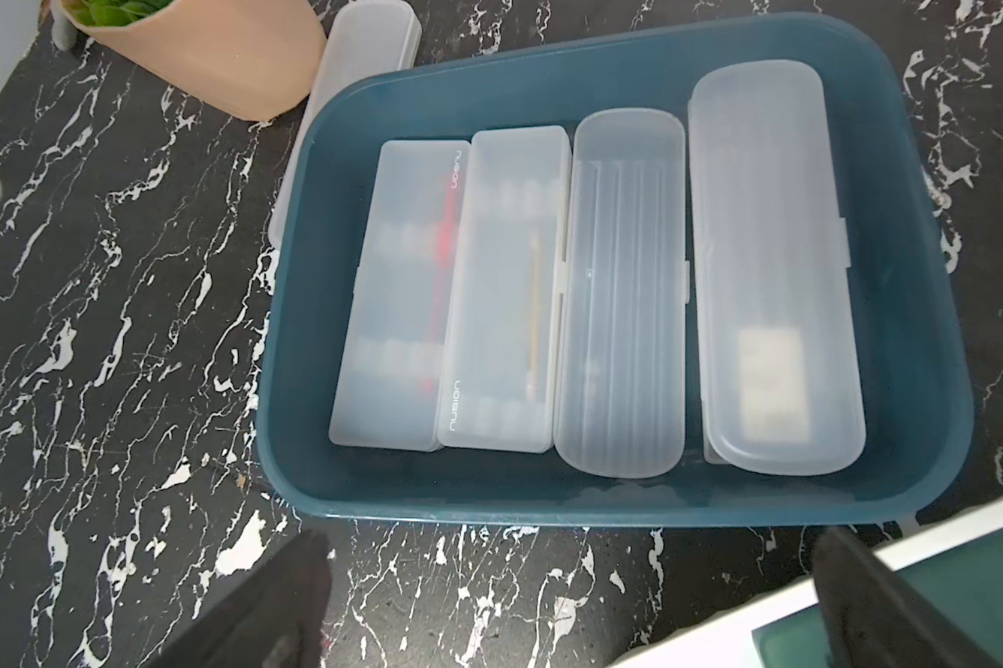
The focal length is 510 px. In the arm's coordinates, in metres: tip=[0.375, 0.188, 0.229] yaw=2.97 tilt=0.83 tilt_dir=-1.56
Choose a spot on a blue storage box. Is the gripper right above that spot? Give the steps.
Blue storage box: pixel (576, 504)
Going straight down, the gripper lands at: (638, 499)
Gap right in the picture ≈ -0.029 m
Gap up in the picture ≈ -0.002 m
Picture right, in the arm's axes = (cos(yaw), sin(yaw)) = (cos(2.97), sin(2.97)) = (-0.985, 0.171)
Picture up, in the arm's axes = (-sin(yaw), cos(yaw)) = (-0.171, -0.985)
Move = gap right × picture right + gap up × picture up = -0.029 × (-0.985, 0.171) + (-0.002) × (-0.171, -0.985) = (0.029, -0.003) m
Target = tip + move = (0.375, 0.188) + (0.029, -0.003) = (0.404, 0.185) m
Length of the move = √(0.029² + (-0.003)²) = 0.029 m
Lined up (within 0.02 m)? 0.029 ≥ 0.02, so no
